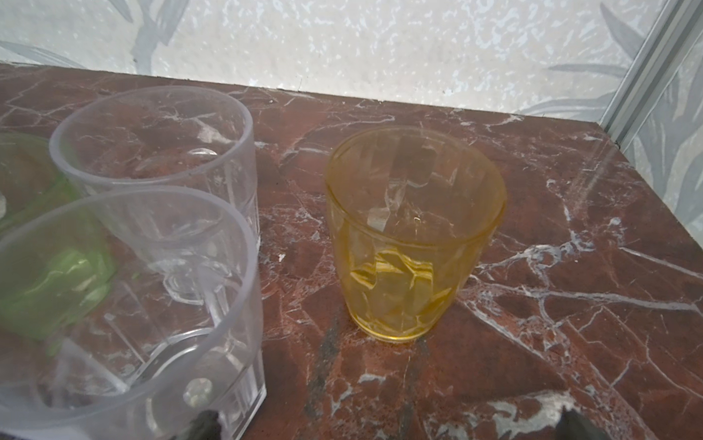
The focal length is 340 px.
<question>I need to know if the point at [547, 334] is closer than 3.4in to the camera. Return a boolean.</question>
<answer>false</answer>
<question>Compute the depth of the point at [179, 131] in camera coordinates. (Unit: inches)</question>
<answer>approximately 8.6in</answer>
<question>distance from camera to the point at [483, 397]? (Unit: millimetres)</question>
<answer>approximately 174mm</answer>
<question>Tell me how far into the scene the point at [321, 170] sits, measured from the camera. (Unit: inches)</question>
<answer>approximately 12.2in</answer>
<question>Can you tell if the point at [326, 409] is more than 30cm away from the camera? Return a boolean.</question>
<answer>false</answer>
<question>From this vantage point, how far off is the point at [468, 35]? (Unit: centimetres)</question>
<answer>approximately 39.4cm</answer>
